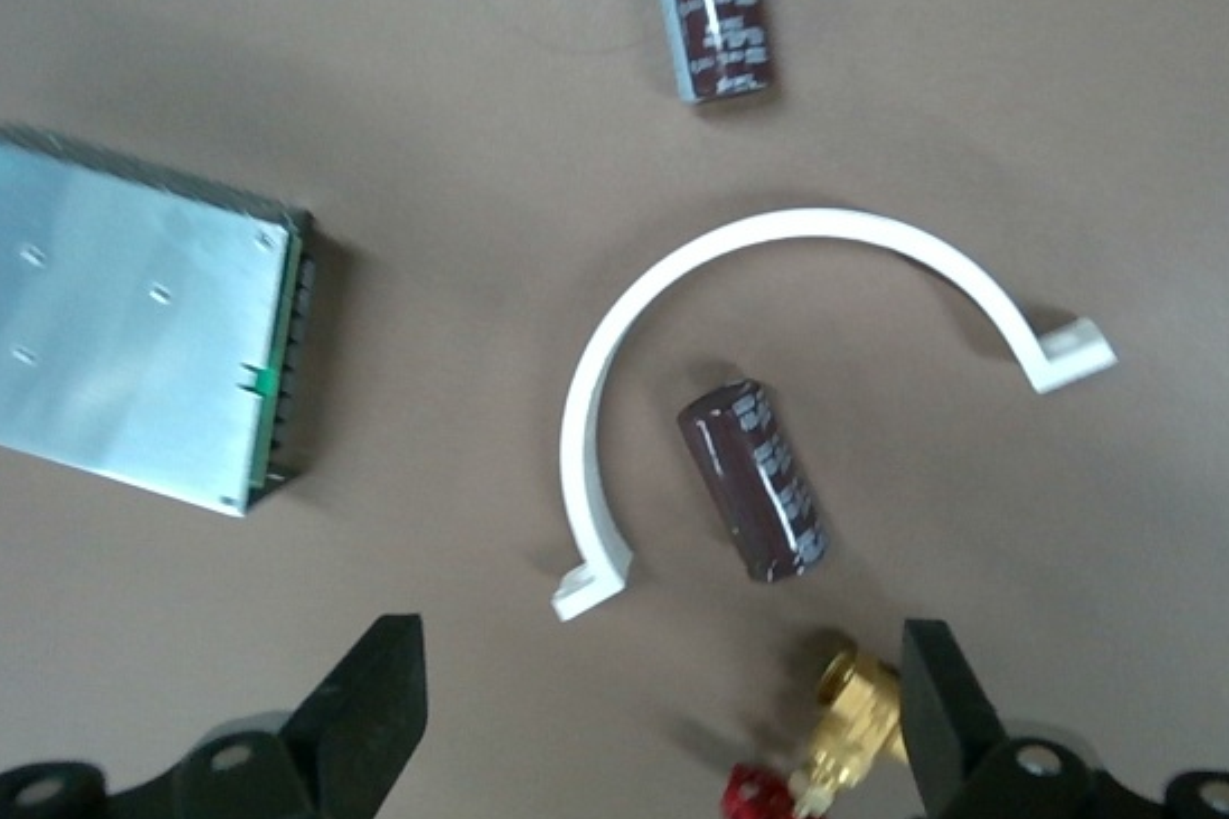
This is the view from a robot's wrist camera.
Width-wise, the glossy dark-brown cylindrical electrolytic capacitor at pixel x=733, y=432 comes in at 1 in.
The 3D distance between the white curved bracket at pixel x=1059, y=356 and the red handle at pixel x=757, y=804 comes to 7 in.
